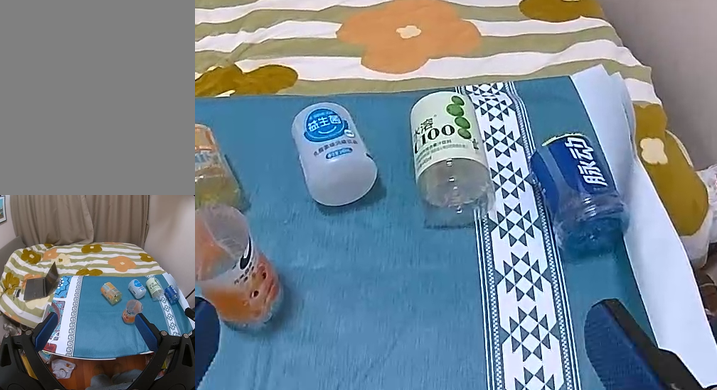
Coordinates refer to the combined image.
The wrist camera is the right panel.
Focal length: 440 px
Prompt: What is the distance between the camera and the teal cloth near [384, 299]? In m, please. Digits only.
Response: 0.330

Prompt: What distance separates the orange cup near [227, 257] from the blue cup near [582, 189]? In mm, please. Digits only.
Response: 263

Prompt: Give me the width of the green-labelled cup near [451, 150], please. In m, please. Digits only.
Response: 0.057

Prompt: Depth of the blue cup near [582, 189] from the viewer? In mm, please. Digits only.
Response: 320

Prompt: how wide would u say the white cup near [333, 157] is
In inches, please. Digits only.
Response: 2.2

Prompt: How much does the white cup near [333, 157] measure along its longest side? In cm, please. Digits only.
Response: 9.3

